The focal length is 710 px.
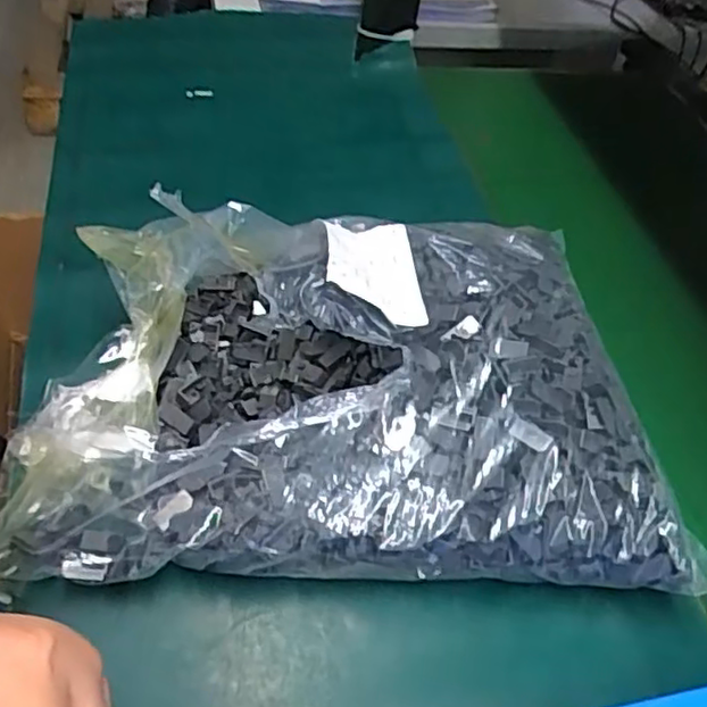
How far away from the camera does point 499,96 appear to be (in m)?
0.721

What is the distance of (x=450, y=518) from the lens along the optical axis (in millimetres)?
340

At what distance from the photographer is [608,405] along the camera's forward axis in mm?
369

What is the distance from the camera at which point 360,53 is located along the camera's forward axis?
729mm

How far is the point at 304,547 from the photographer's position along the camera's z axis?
0.341 meters

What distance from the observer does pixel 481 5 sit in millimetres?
839

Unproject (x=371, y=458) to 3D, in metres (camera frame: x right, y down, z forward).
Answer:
(0.009, 0.050, 0.337)

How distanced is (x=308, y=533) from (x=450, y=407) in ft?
0.302

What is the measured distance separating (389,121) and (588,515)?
451 millimetres

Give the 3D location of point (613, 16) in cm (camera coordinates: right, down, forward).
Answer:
(35.0, -45.4, 94.0)

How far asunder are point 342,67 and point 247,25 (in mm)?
127

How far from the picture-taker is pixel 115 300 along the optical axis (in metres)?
0.477

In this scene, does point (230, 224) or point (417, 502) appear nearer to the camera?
point (417, 502)

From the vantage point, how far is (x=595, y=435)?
14.22 inches

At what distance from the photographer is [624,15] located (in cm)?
94.2

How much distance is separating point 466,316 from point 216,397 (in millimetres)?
148

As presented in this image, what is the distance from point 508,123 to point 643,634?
48.7 cm

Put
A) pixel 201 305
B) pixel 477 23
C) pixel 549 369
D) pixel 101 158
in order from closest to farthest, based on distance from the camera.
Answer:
pixel 549 369 < pixel 201 305 < pixel 101 158 < pixel 477 23

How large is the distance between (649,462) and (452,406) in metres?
0.108

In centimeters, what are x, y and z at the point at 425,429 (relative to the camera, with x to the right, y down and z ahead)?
(3.5, 3.7, 34.1)

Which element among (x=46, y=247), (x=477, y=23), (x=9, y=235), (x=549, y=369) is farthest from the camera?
(x=477, y=23)

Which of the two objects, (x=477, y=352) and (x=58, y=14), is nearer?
(x=477, y=352)

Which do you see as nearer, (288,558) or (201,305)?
(288,558)
